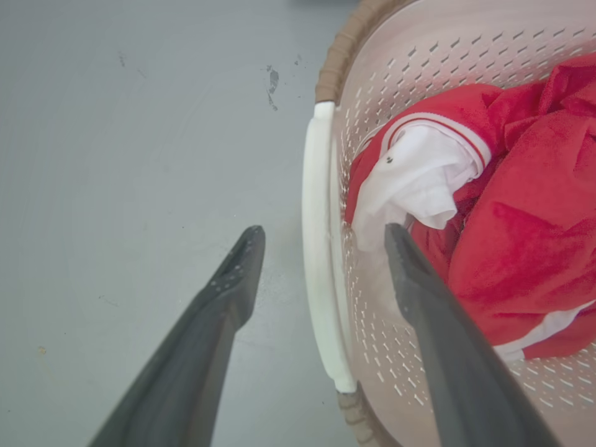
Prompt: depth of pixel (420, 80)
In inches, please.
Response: 7.6 in

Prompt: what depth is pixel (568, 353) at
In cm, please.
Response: 21.4 cm

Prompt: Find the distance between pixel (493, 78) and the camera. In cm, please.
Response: 20.4 cm

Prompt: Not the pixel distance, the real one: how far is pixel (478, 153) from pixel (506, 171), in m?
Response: 0.024 m

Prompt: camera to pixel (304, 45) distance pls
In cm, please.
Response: 27.9 cm

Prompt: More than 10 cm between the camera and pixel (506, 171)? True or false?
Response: True

